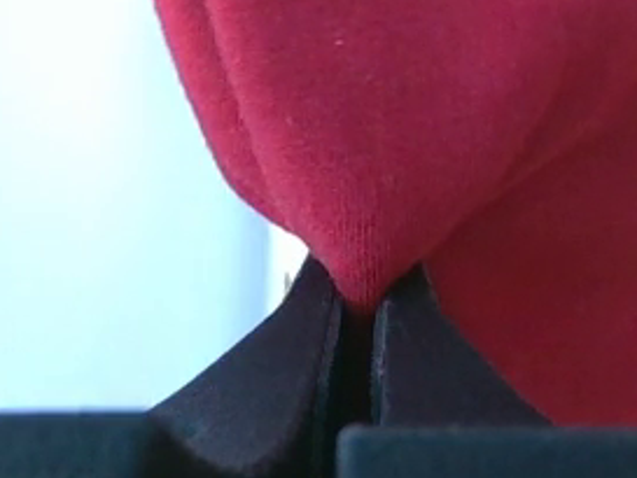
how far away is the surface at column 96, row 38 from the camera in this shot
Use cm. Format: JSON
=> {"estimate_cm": 46.2}
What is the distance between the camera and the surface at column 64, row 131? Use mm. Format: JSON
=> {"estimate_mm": 458}
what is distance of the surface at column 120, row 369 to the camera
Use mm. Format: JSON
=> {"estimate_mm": 495}
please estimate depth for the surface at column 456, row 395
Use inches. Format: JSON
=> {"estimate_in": 3.3}
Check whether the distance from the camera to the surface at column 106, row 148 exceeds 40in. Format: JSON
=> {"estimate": false}
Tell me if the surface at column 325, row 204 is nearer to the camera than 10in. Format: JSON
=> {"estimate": true}
